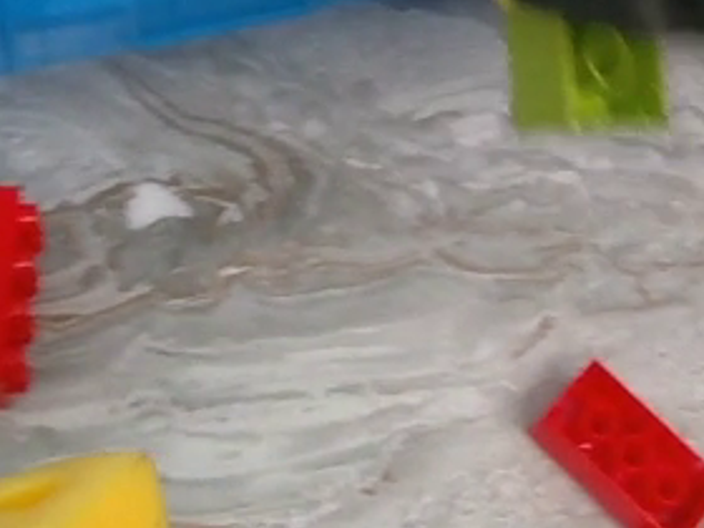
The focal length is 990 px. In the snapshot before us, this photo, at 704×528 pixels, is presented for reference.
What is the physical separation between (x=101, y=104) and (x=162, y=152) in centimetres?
3.0

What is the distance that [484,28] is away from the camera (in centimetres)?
43.4

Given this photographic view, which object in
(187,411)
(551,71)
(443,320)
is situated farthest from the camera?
(443,320)

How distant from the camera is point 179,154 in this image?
1.259ft

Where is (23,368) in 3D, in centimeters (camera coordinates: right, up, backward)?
(-9.8, -3.0, -32.6)

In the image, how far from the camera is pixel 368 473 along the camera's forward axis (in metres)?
0.346

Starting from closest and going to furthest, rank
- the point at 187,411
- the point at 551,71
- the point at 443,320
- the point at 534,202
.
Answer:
the point at 551,71 → the point at 187,411 → the point at 443,320 → the point at 534,202

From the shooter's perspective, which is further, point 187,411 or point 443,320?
point 443,320

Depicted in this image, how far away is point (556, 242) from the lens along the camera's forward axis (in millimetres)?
395

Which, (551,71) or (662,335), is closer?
(551,71)

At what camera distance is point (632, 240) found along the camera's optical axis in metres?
0.402

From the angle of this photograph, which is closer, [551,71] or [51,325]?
[551,71]

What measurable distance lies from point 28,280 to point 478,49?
8.18 inches

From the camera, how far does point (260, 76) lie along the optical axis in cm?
40.3

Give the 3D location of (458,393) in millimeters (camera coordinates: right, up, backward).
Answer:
(39, -46, -363)

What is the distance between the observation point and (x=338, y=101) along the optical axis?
1.328 feet

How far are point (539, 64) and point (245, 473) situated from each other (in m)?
0.183

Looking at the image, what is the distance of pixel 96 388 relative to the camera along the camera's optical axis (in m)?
0.344

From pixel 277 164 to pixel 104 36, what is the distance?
0.078 metres

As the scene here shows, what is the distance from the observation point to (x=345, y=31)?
420 mm

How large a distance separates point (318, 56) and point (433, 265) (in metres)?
0.103

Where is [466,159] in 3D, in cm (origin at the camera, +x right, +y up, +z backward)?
(4.7, 4.3, -40.4)

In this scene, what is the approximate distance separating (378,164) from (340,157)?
15 mm
